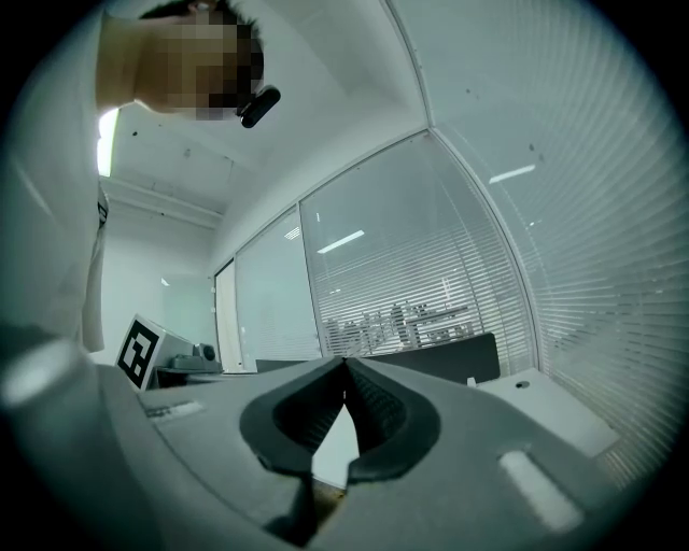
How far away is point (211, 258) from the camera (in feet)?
7.798

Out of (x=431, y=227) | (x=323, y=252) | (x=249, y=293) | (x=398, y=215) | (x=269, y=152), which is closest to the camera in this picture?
(x=431, y=227)

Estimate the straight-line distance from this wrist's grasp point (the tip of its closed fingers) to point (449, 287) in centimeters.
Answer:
82.9

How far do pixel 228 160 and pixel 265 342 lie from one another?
2500 mm

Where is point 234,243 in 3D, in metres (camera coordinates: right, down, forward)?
(-1.514, -0.424, 1.934)

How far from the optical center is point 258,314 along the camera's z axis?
1463 mm

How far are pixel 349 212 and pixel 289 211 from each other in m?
0.691

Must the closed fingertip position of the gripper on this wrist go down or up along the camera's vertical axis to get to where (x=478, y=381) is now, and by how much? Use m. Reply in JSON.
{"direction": "down", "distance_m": 0.454}

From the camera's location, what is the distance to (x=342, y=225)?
1.119m

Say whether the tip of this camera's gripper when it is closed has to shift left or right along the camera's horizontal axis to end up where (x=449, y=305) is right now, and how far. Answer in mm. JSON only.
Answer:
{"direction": "right", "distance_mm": 526}

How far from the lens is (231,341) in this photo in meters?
1.750

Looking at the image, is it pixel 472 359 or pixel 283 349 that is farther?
pixel 283 349

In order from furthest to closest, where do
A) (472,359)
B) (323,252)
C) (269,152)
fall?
(269,152), (323,252), (472,359)

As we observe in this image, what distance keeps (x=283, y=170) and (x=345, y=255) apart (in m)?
1.407

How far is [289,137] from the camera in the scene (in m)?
1.736

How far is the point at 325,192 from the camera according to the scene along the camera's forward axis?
4.127 feet

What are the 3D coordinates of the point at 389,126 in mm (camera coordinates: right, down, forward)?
(356, -1225, 1040)

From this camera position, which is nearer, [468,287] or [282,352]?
[468,287]

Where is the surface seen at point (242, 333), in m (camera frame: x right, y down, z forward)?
(-1.149, 0.648, 1.581)

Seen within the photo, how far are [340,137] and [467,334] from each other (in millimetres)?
1843

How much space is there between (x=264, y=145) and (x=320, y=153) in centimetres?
109.0

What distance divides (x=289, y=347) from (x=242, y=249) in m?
1.389

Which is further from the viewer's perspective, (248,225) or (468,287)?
(248,225)

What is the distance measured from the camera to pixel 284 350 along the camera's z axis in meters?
1.216

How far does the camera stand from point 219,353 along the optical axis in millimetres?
1984

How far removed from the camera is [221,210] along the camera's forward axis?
2.394m

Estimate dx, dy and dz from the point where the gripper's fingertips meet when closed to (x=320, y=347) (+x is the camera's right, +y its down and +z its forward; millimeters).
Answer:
(-169, 443, 950)
